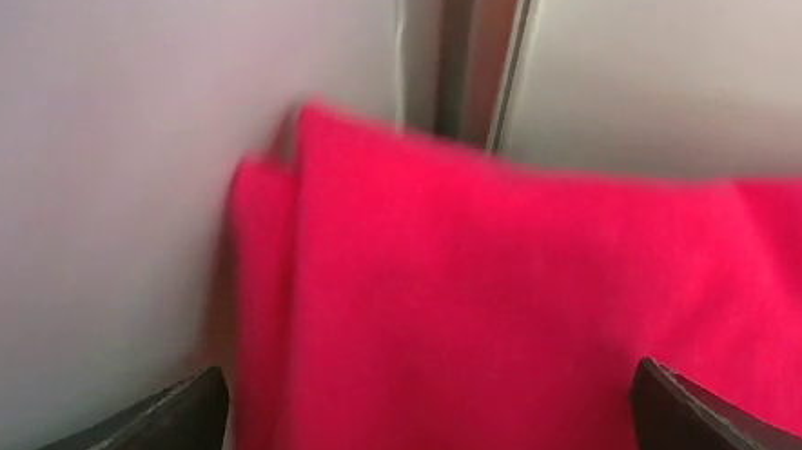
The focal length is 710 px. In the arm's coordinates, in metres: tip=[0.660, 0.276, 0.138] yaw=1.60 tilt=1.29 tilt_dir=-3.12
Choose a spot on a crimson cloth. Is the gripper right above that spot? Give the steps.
Crimson cloth: at (450, 311)
Where the gripper would land: (426, 385)
Error right in the image: about 0.005 m
Error up in the image: about 0.015 m
Image right, in the arm's axes = (cos(yaw), sin(yaw)) = (cos(1.60), sin(1.60)) = (-0.029, 1.000)
Image up, in the arm's axes = (-sin(yaw), cos(yaw)) = (-1.000, -0.029)
Move = error right * image right + error up * image up = 0.005 * (-0.029, 1.000) + 0.015 * (-1.000, -0.029) = (-0.015, 0.005) m
Target = tip + move = (0.660, 0.276) + (-0.015, 0.005) = (0.645, 0.281) m
Distance to move = sqrt((-0.015)^2 + 0.005^2) = 0.016 m
Lined up (within 0.02 m)? 0.016 < 0.02, so yes
